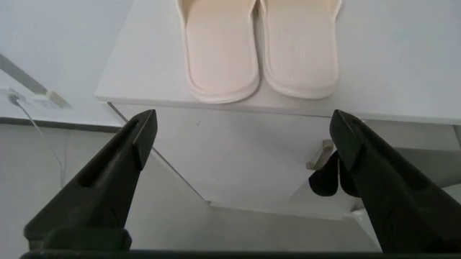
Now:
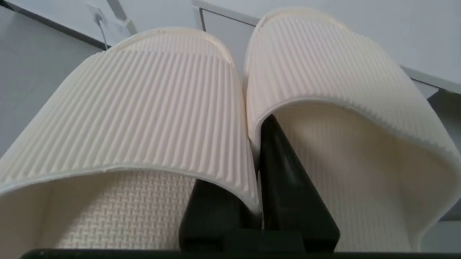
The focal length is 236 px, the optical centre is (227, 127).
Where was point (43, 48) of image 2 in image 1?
out of view
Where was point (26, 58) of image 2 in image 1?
out of view
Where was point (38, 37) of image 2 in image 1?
out of view
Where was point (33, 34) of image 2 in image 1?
out of view
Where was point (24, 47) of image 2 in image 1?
out of view
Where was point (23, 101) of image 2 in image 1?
out of view
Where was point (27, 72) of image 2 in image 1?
out of view
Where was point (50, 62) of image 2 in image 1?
out of view
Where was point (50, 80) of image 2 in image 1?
out of view
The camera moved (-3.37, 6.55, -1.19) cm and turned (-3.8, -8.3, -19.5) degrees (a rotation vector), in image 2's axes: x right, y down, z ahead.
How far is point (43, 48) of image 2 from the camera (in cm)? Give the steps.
In image 1: out of view, so can't triangulate
Estimated depth ≈ 145.7 cm
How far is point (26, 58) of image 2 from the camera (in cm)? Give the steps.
In image 1: out of view, so can't triangulate
Estimated depth ≈ 145.4 cm
